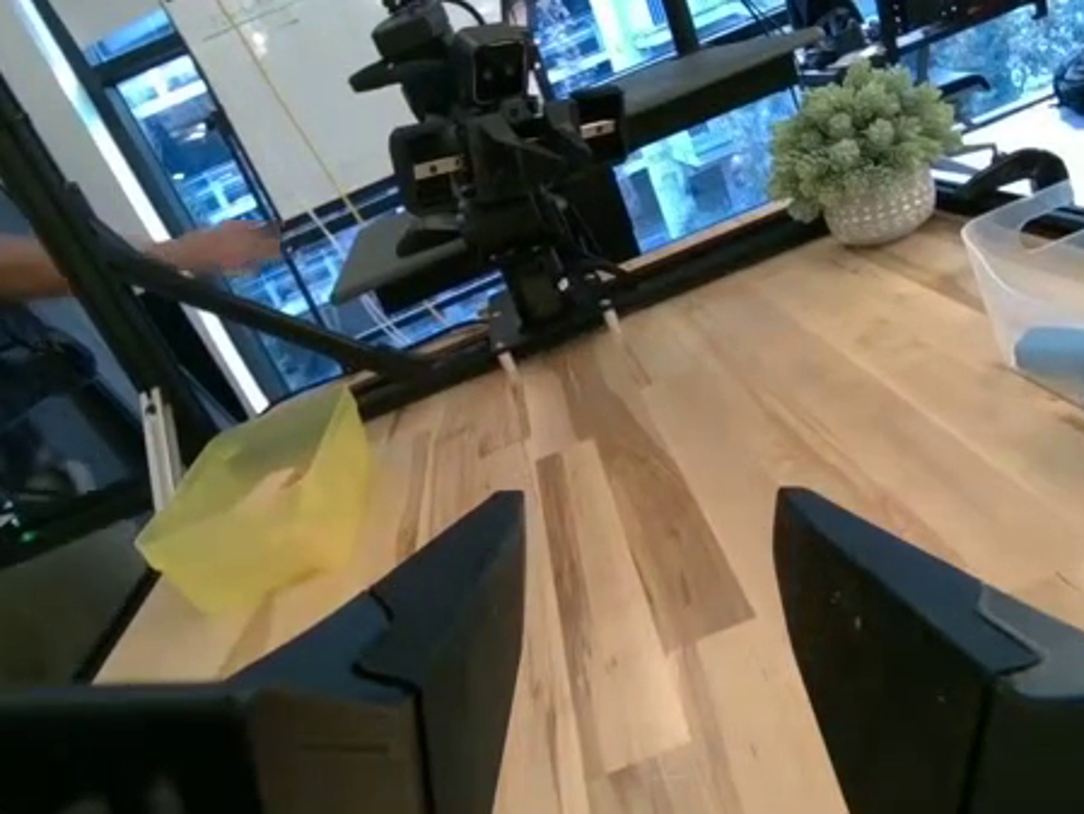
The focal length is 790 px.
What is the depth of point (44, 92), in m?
3.051
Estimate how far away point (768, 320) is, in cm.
62.8
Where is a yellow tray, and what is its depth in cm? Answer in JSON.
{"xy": [257, 527], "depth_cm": 50.2}
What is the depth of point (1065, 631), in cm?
6.6
